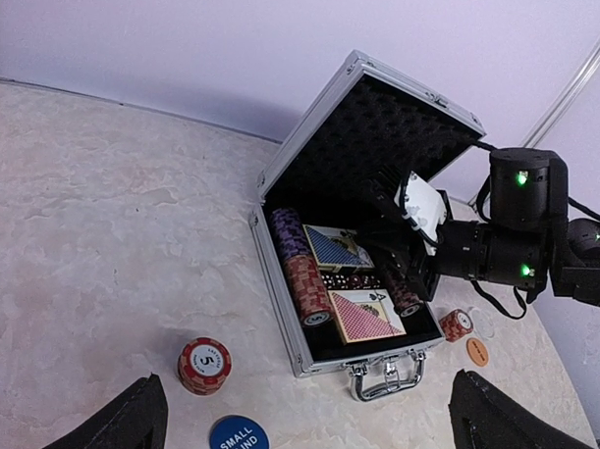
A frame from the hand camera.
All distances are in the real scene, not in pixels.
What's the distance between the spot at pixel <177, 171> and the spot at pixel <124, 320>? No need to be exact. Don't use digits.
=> Twenty-two centimetres.
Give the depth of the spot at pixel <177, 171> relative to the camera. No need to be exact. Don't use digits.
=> Forty-three centimetres.
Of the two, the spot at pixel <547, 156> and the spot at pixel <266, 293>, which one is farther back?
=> The spot at pixel <266, 293>.
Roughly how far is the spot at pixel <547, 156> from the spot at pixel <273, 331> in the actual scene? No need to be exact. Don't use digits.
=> Thirty centimetres.
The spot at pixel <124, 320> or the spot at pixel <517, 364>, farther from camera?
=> The spot at pixel <517, 364>.
